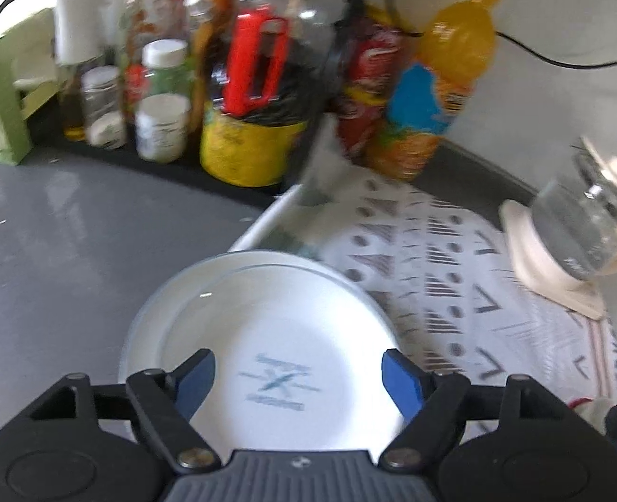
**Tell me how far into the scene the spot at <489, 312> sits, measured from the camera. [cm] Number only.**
36.2

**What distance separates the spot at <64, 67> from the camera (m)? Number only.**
0.270

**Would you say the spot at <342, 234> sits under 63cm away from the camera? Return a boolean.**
True

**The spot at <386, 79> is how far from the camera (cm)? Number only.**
37.4

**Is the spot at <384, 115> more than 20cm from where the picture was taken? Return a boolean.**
True

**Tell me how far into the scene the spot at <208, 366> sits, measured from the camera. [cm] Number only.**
12.7

